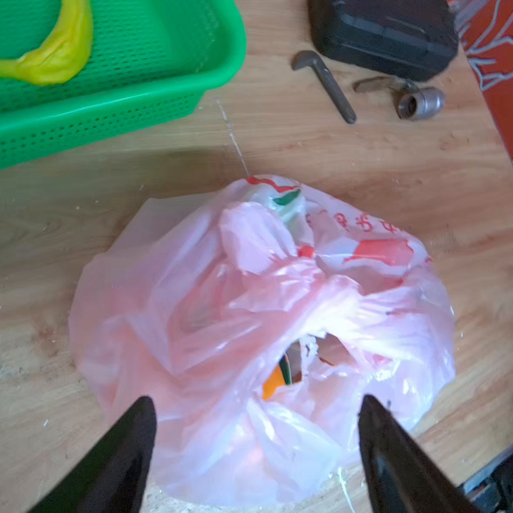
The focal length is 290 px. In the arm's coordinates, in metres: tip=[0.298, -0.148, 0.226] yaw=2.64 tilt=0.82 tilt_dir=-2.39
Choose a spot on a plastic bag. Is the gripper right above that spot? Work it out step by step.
Plastic bag: at (238, 311)
Spot straight below the gripper: (218, 390)
Gap right in the image ≈ 0.011 m
Gap up in the image ≈ 0.037 m
Image right, in the arm's axes = (cos(yaw), sin(yaw)) = (cos(2.64), sin(2.64)) = (-0.877, 0.481)
Image up, in the arm's axes = (-sin(yaw), cos(yaw)) = (-0.481, -0.877)
Move = gap right × image right + gap up × image up = 0.011 × (-0.877, 0.481) + 0.037 × (-0.481, -0.877) = (-0.027, -0.027) m
Goal = tip + move = (0.298, -0.148) + (-0.027, -0.027) = (0.271, -0.175) m
Length of the move = √((-0.027)² + (-0.027)²) = 0.038 m
Lined up (within 0.02 m)? 0.038 ≥ 0.02, so no
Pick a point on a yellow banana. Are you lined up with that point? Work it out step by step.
Yellow banana: at (51, 58)
Spot straight below the gripper: (218, 390)
Gap right in the image ≈ -0.150 m
Gap up in the image ≈ 0.271 m
Image right, in the arm's axes = (cos(yaw), sin(yaw)) = (cos(2.64), sin(2.64)) = (-0.877, 0.481)
Image up, in the arm's axes = (-sin(yaw), cos(yaw)) = (-0.481, -0.877)
Move = gap right × image right + gap up × image up = -0.150 × (-0.877, 0.481) + 0.271 × (-0.481, -0.877) = (0.001, -0.310) m
Goal = tip + move = (0.298, -0.148) + (0.001, -0.310) = (0.299, -0.458) m
Length of the move = √(0.001² + (-0.310)²) = 0.310 m
Lined up (within 0.02 m)? 0.310 ≥ 0.02, so no
